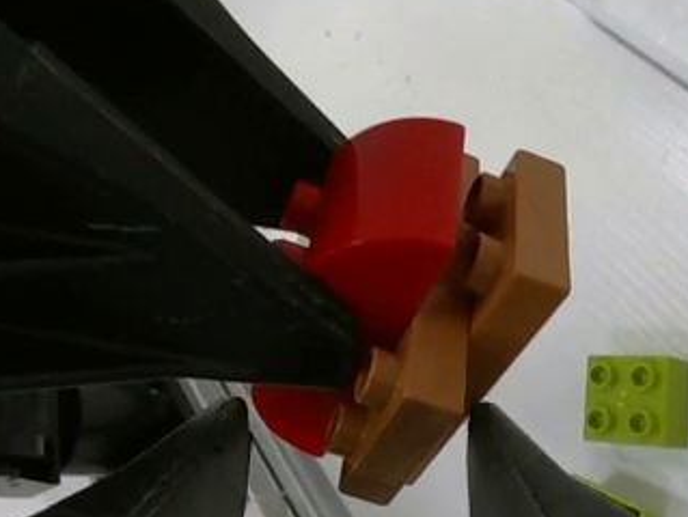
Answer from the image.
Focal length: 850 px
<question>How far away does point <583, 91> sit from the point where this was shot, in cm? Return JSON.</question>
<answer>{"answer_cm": 35.0}</answer>
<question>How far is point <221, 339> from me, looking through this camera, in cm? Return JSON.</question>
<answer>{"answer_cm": 13.4}</answer>
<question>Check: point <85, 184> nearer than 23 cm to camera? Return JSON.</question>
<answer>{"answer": true}</answer>
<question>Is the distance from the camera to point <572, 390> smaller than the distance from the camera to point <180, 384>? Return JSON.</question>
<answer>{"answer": true}</answer>
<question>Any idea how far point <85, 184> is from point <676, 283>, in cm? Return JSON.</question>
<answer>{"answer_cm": 24.5}</answer>
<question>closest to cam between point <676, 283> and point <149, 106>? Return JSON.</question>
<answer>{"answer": "point <149, 106>"}</answer>
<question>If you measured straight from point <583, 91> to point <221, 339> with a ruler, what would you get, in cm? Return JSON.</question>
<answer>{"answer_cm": 25.9}</answer>
